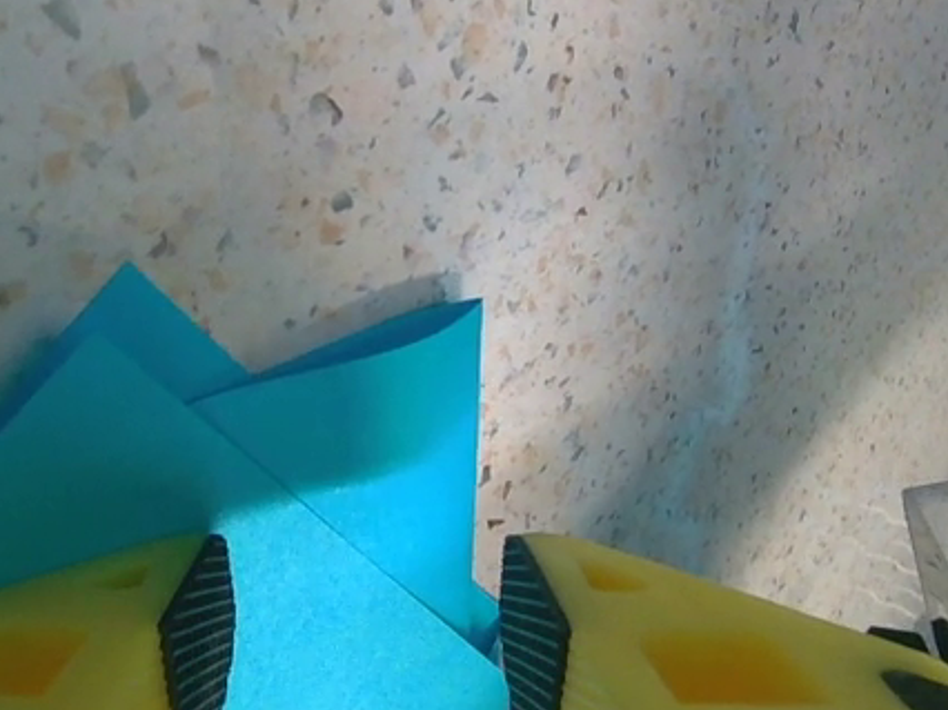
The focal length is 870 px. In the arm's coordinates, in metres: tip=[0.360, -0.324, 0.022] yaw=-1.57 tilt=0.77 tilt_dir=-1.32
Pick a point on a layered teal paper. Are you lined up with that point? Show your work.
Layered teal paper: pixel (145, 437)
Where the gripper would land, going straight down: (303, 529)
Gap right in the picture ≈ -0.018 m
Gap up in the picture ≈ 0.019 m
Picture right, in the arm's axes = (cos(yaw), sin(yaw)) = (cos(-1.57), sin(-1.57)) = (0.001, -1.000)
Picture up, in the arm's axes = (-sin(yaw), cos(yaw)) = (1.000, 0.001)
Move = gap right × picture right + gap up × picture up = -0.018 × (0.001, -1.000) + 0.019 × (1.000, 0.001) = (0.019, 0.018) m
Target = tip + move = (0.360, -0.324) + (0.019, 0.018) = (0.379, -0.306) m
Length of the move = √(0.019² + 0.018²) = 0.026 m
Lined up (within 0.02 m)? 0.026 ≥ 0.02, so no
